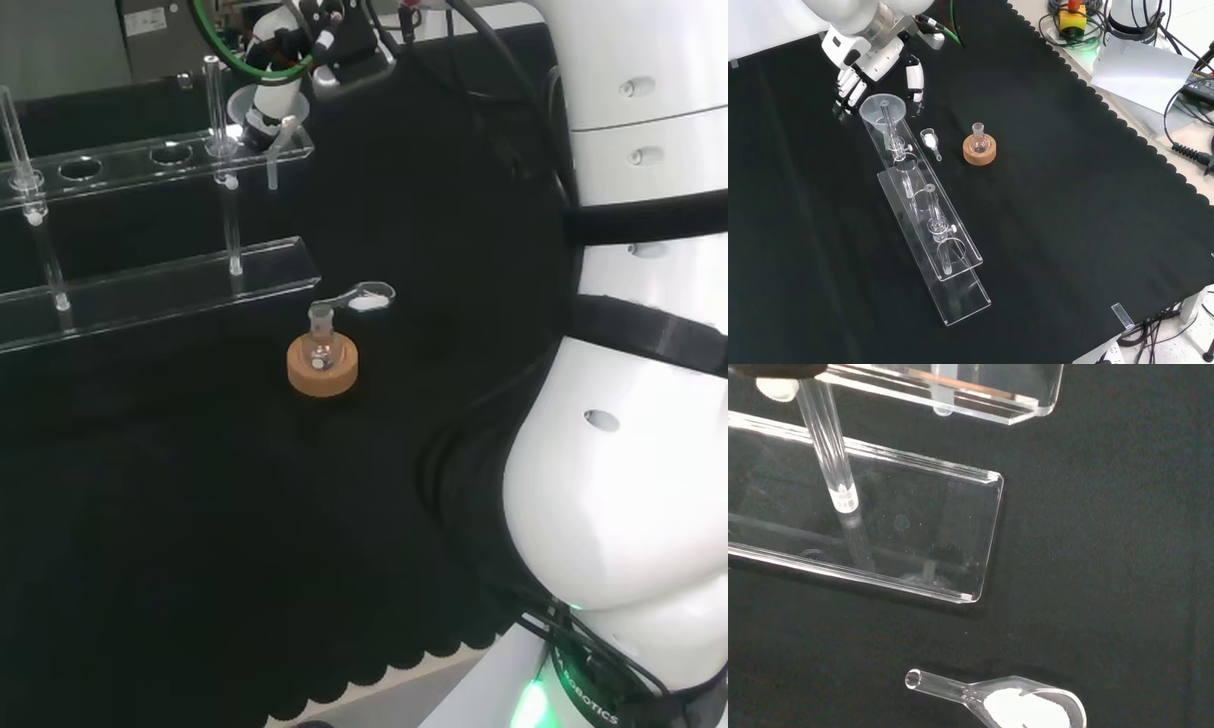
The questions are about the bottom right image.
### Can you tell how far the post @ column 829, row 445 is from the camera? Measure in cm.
25.9 centimeters

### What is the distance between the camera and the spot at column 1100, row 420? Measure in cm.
38.3 centimeters

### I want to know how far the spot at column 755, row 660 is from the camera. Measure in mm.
292 millimeters

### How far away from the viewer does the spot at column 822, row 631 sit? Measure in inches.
11.9 inches

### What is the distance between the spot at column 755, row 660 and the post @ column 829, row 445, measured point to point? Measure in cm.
13.4 centimeters

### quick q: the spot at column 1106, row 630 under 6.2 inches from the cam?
Nope

